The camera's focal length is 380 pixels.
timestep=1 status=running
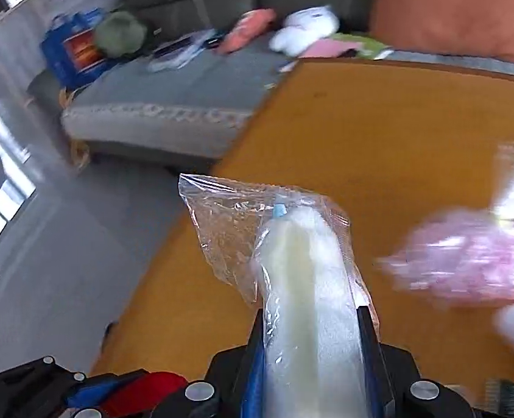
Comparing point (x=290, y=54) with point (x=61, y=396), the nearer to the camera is point (x=61, y=396).
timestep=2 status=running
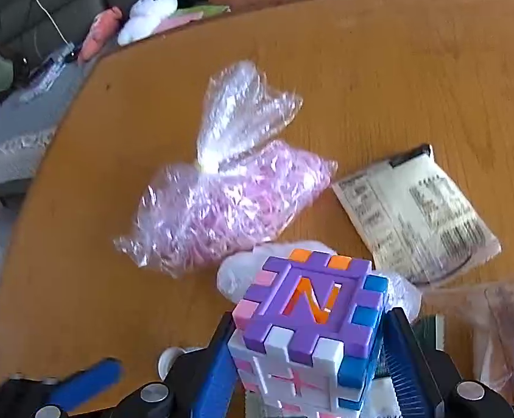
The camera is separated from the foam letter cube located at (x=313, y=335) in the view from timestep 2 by 97 millimeters.
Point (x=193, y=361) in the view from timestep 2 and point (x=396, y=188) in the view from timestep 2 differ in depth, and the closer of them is point (x=193, y=361) in the view from timestep 2.
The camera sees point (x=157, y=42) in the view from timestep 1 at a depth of 1547 millimeters.
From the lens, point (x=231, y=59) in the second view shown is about 364 millimeters away.
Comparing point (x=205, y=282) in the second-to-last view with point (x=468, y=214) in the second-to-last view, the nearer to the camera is point (x=468, y=214) in the second-to-last view.
